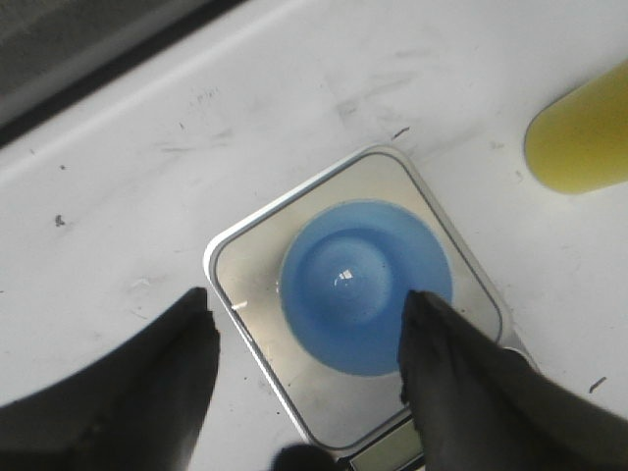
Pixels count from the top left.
What depth would a depth sensor at the camera report for the spot at (251, 129), in millimeters? Leave out the unit.
329
What depth would a depth sensor at the camera report for the spot at (268, 444), in millimeters? Leave out the unit.
307
What depth would a depth sensor at the camera report for the spot at (454, 53), in millimeters? Leave out the unit.
343
What depth would a depth sensor at the camera report for the spot at (362, 408), in millimeters? Leave out the unit.
278
What depth would a depth sensor at the camera report for the spot at (512, 61), in millimeters? Leave out the unit.
345
What depth would a depth sensor at the camera report for the spot at (42, 97), in millimeters? Leave out the unit.
311
What's the z-distance of the spot at (254, 387) from the camera, in millimeters? Leave out the unit.
311
